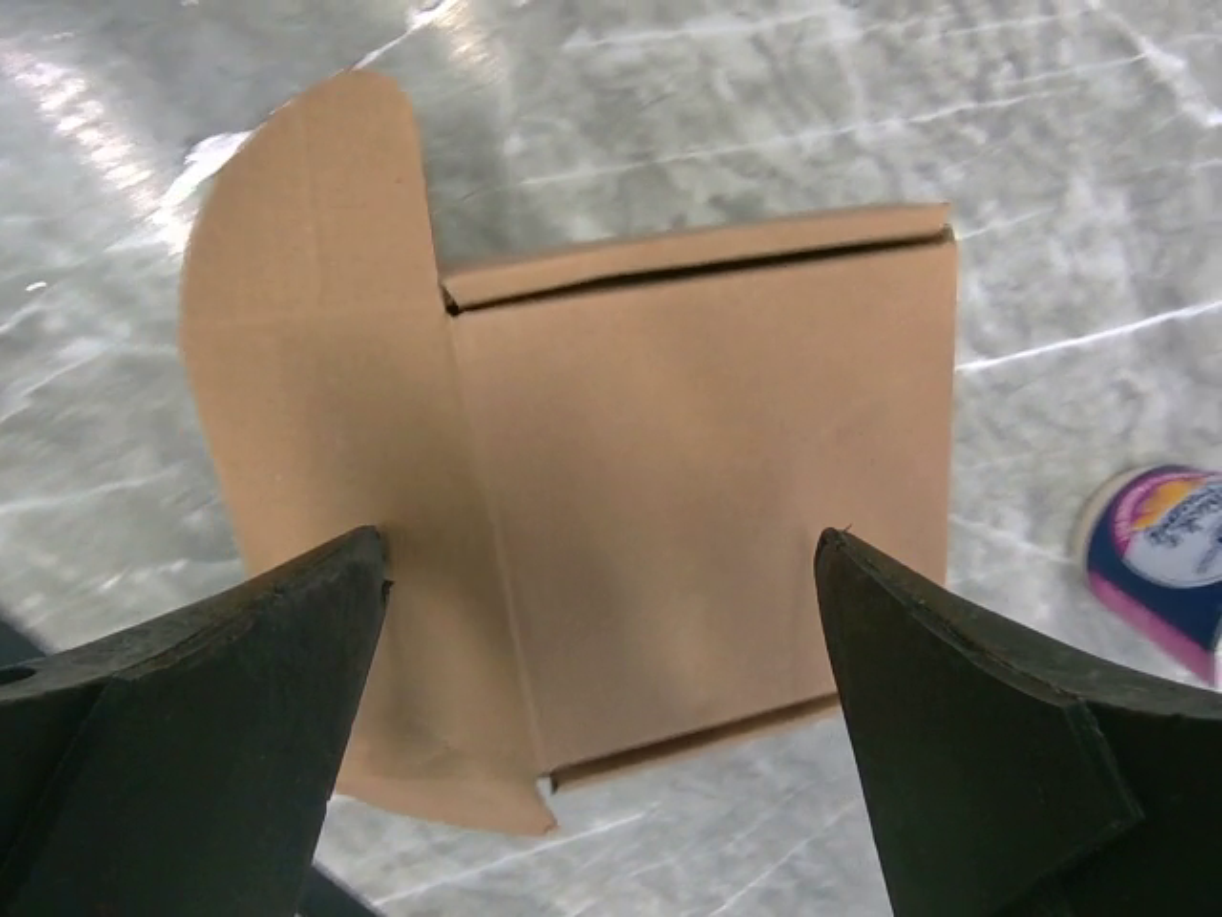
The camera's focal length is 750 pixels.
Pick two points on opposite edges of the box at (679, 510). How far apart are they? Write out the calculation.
True span ≈ 16.4 cm
Opposite edges: (195, 398), (942, 572)
Span in pixels = √((942 - 195)² + (572 - 398)²) = 767 px
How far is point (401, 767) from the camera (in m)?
0.166
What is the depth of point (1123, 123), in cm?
21.9
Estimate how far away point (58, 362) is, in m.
0.175
